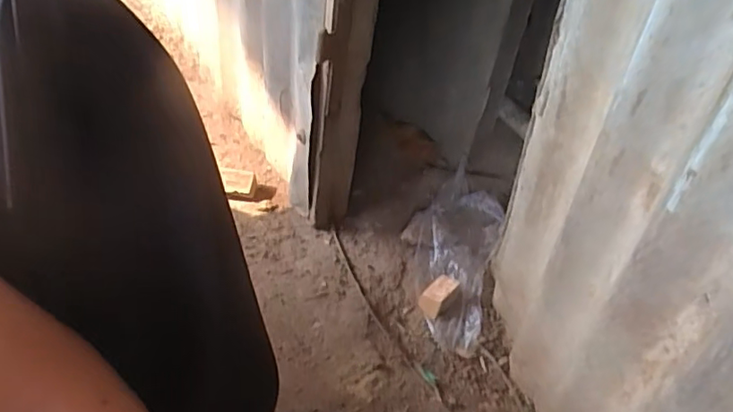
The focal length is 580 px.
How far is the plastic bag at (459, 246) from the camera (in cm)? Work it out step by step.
Edges: (465, 158), (428, 329)
Actual size ≈ 21.6 cm
Size in pixels = √((465 - 428)² + (329 - 158)²) = 175 px
Distance = focal length × actual size / size in pixels = 580 × 21.6 / 175 = 71.6 cm
